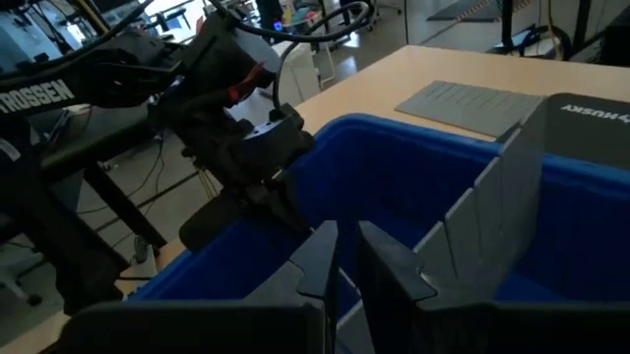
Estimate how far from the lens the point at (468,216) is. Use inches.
Somewhere near 8.5 inches.

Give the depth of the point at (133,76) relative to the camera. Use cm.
28.7 centimetres.

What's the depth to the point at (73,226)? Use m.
0.478 metres or so.

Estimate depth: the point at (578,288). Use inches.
Depth: 12.7 inches.

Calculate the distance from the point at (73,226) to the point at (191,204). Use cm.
My estimate is 176.2 centimetres.

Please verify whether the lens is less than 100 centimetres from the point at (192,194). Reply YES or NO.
NO.

